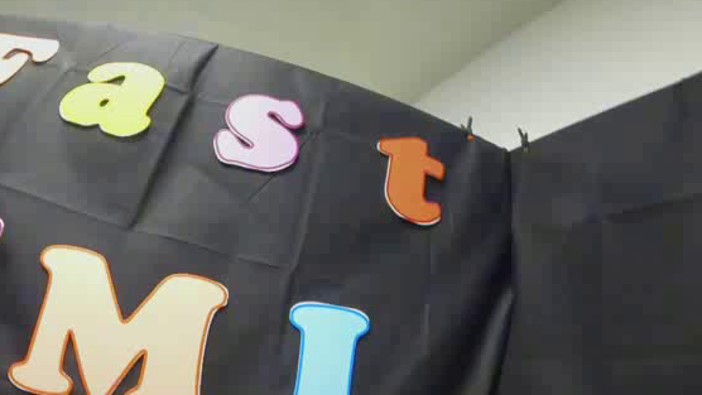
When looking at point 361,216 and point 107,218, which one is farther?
point 361,216

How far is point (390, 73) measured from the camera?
95.35 inches

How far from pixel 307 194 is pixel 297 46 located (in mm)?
1629

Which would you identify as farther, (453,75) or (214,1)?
(453,75)

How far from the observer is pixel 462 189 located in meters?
1.13

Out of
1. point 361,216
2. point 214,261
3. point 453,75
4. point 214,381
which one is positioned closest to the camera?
point 214,381

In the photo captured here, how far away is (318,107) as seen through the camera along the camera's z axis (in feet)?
3.46

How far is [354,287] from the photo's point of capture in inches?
31.83

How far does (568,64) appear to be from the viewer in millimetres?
1471

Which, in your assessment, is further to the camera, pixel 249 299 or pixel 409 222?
pixel 409 222

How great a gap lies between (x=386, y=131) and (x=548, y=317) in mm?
698

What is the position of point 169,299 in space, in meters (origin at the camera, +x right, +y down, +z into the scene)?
(-0.323, 0.201, 0.648)

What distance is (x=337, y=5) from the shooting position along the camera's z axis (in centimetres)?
193.6

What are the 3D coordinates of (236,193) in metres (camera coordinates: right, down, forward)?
(-0.238, -0.013, 0.826)

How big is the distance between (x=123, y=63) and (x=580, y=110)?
1488mm

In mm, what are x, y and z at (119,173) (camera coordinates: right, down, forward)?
(-473, -74, 740)

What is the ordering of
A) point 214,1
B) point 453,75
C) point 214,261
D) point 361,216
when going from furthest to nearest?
point 453,75 → point 214,1 → point 361,216 → point 214,261

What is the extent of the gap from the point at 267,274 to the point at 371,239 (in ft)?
0.87

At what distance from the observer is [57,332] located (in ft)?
1.73

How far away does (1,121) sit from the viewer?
0.68 m

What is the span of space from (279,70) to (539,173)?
0.84 meters

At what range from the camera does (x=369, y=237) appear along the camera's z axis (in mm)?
900

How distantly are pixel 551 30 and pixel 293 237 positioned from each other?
5.830ft
